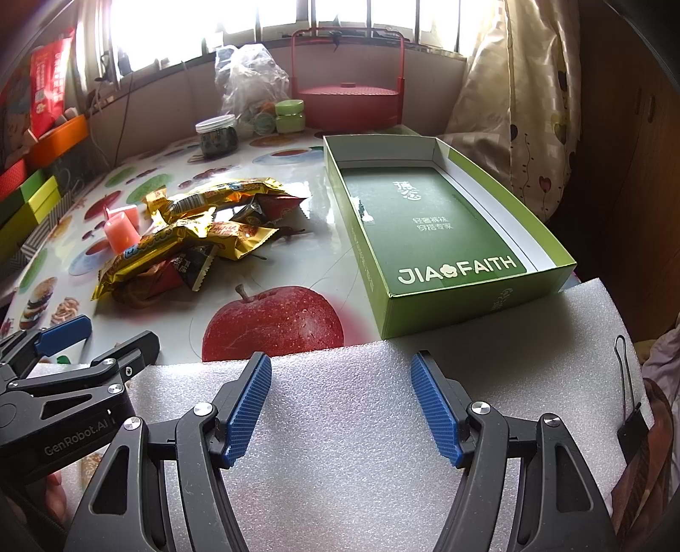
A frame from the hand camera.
**Question:** what is distance of the spot at pixel (200, 324) to the camera
(Unit: centimeters)
**Answer:** Looks like 14.6 cm.

**Question:** Which is nearer in depth, the spot at pixel (292, 108) or the spot at pixel (141, 398)?
**Answer:** The spot at pixel (141, 398) is nearer the lens.

**Question:** How much distance lies between the spot at pixel (141, 398) and the spot at pixel (292, 108), point to point, in centimeters?
**Answer:** Looks like 45.3 cm.

**Question:** Could you check if the spot at pixel (308, 153) is closer to the camera than 80 cm? Answer yes or no.
**Answer:** Yes.

**Question:** Tell me the distance from the viewpoint to the spot at pixel (164, 125). (Unit: centimeters)
**Answer:** 47.1 cm or so.

**Question:** How far from the camera would you say the spot at pixel (436, 249) is, in centimeters?
**Answer:** 18.5 cm.

**Question:** Tell me the distance between the camera and the spot at pixel (165, 408). (Unit: centimeters)
**Answer:** I'd estimate 10.5 cm.

